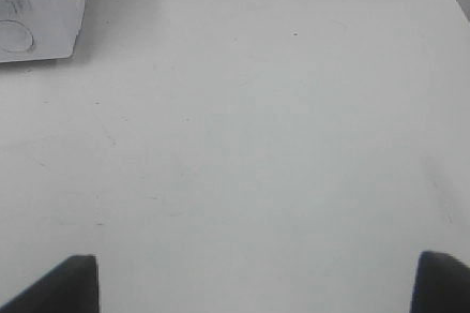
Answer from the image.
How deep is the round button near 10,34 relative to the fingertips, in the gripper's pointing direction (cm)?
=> 38.4
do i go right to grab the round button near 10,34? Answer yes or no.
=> no
